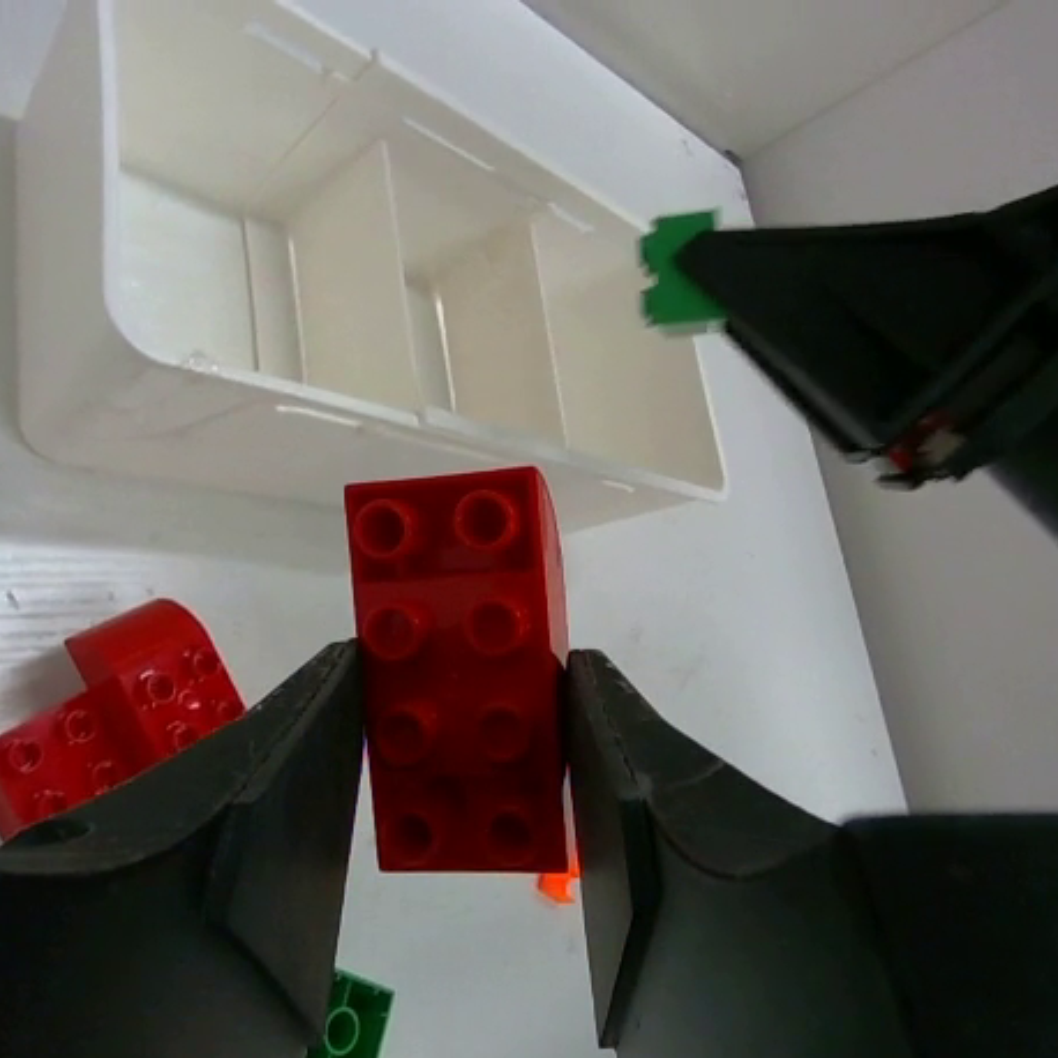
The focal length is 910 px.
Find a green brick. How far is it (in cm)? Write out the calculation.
Pixel: (677, 306)
Endpoints: (674, 216), (685, 331)
Apparent size = sqrt((685 - 674)**2 + (331 - 216)**2) = 116 px
True size ~ 3.3 cm
Distance from the camera = focal length * true size / apparent size = 910 * 3.3 / 116 = 25.9 cm
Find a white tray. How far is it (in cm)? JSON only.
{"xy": [296, 282], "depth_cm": 37.5}
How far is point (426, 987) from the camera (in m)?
0.339
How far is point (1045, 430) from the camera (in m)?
0.242
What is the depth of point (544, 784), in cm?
13.6
